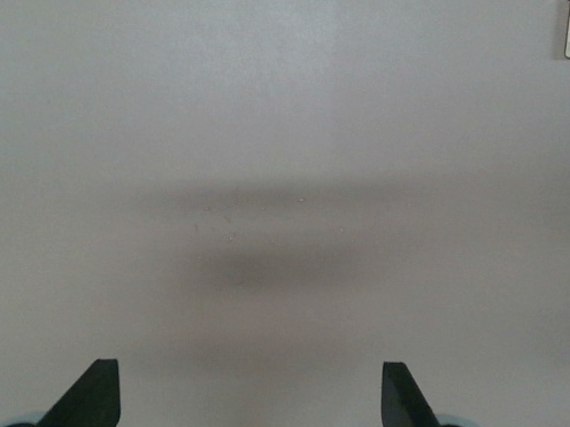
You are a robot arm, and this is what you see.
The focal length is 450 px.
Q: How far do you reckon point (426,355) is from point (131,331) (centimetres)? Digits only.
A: 37.5
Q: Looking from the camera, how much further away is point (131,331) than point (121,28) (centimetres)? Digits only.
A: 9.1
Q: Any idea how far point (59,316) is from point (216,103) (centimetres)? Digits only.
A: 32.9
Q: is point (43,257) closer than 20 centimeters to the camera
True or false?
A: False.
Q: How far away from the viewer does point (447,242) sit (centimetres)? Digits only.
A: 53.4
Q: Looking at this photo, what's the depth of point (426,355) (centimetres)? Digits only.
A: 57.2
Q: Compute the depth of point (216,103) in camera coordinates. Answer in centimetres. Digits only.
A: 48.9
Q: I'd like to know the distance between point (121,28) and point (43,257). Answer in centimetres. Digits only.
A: 28.5
